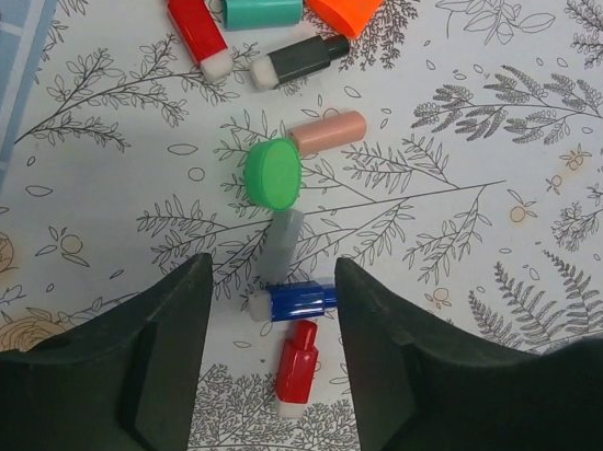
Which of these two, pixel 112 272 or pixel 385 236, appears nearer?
pixel 112 272

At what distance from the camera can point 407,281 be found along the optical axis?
0.204 metres

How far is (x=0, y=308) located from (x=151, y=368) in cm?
11.0

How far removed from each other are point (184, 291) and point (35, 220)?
0.084 m

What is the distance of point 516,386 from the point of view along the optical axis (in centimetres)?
4.6

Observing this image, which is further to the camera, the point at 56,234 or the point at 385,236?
the point at 385,236

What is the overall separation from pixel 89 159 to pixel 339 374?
142 mm

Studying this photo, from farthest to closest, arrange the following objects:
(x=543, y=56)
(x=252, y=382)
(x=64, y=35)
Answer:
(x=543, y=56), (x=252, y=382), (x=64, y=35)

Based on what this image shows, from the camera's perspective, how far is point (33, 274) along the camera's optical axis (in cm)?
15.8

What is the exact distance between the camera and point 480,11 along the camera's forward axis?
19.8 cm

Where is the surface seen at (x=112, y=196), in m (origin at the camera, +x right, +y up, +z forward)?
(-0.074, 0.011, 0.163)

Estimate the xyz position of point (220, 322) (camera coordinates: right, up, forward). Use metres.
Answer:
(-0.034, -0.041, 0.182)

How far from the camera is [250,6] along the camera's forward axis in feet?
0.520

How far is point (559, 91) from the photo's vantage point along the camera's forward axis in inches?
8.48

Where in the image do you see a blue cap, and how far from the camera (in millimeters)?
(302,300), 178 millimeters

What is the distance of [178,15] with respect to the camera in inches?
6.02

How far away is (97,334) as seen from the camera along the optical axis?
0.257 feet

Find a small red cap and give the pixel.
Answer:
[297,362]

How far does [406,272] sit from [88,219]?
0.458ft
